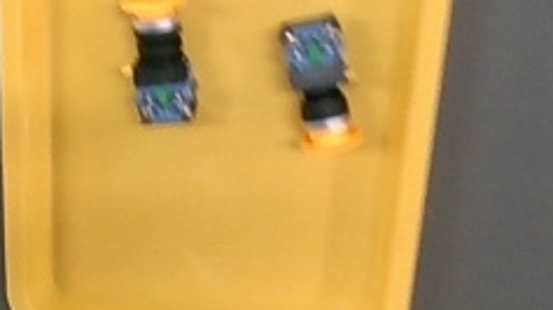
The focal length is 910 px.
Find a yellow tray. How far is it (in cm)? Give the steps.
Position in the image: (218, 241)
Edge pixels: (1, 94), (435, 111)
Apparent span = √((435 - 1)² + (111 - 94)²) = 434 px
True span ≈ 26.5 cm
Depth = focal length × true span / apparent span = 910 × 26.5 / 434 = 55.6 cm
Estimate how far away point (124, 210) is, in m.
0.613
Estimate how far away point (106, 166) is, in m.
0.605
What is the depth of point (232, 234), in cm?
60.8
